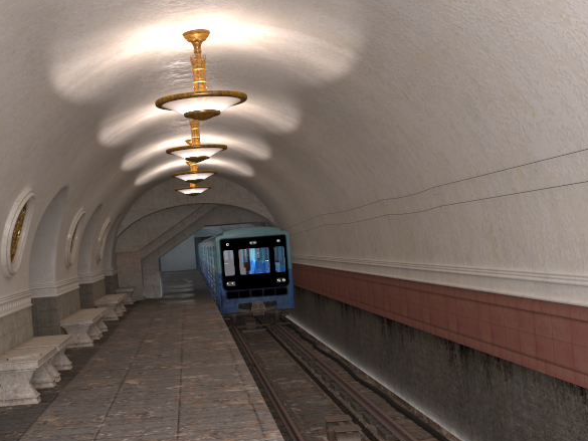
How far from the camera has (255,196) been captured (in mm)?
28979

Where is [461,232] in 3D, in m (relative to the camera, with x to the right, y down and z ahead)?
(1.88, 0.14, 10.24)

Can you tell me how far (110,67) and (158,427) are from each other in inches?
165

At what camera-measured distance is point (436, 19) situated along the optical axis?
733 cm

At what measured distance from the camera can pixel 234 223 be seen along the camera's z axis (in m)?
31.8

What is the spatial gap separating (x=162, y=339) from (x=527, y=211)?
978 centimetres

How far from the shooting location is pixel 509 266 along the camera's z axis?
8940 mm

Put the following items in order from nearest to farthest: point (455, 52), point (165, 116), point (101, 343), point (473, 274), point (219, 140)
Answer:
point (455, 52) → point (473, 274) → point (165, 116) → point (101, 343) → point (219, 140)

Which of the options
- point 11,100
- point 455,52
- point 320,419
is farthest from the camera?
point 320,419

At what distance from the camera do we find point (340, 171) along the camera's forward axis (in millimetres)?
15153

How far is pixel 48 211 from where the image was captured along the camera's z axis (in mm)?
15513

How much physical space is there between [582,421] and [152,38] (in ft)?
18.7

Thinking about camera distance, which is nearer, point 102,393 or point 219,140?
point 102,393

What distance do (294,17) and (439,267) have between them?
3.97 m

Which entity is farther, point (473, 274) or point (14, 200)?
point (14, 200)

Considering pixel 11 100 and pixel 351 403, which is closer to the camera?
pixel 11 100

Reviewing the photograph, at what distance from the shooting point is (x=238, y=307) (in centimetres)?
2762

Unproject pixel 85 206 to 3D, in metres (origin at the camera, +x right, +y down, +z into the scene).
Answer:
(-4.29, -0.29, 18.14)

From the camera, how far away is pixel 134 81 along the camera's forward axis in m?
11.5

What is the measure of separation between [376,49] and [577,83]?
2863mm

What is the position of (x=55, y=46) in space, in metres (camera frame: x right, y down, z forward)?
(-2.20, -1.61, 8.13)

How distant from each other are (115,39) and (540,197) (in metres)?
4.43

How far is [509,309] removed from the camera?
9.05m
